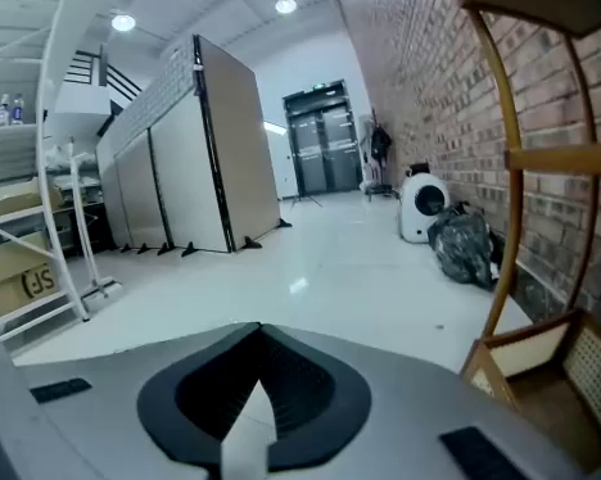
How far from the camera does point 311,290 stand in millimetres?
819

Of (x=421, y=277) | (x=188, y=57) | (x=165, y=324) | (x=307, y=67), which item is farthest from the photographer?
(x=307, y=67)

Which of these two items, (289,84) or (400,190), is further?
(289,84)

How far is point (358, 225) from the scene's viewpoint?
1.771 meters

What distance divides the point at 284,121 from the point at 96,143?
16.616ft

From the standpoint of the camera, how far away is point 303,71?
4554 millimetres

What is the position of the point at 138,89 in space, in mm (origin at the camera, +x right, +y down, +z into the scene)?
(-3255, -3197, 2441)

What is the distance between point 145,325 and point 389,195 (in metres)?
3.745

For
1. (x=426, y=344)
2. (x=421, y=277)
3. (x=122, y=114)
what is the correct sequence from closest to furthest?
1. (x=426, y=344)
2. (x=421, y=277)
3. (x=122, y=114)

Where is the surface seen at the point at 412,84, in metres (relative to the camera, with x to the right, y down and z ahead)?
(0.988, -1.239, 1.252)

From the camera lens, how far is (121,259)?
5.177 feet

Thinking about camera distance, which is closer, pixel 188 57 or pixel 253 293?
pixel 253 293

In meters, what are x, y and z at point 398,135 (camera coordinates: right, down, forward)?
(1.310, -1.306, 2.238)

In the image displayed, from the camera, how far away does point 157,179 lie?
4.991ft

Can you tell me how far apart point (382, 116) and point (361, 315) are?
3.720 metres

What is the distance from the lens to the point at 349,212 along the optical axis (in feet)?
8.104

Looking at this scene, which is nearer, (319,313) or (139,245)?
(319,313)

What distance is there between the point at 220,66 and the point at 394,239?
6.296ft

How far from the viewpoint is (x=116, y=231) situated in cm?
215.0

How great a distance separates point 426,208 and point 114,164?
334.2 centimetres

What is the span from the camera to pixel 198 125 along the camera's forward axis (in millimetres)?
1122

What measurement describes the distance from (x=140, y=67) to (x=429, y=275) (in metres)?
7.476

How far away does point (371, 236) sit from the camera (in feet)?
4.622
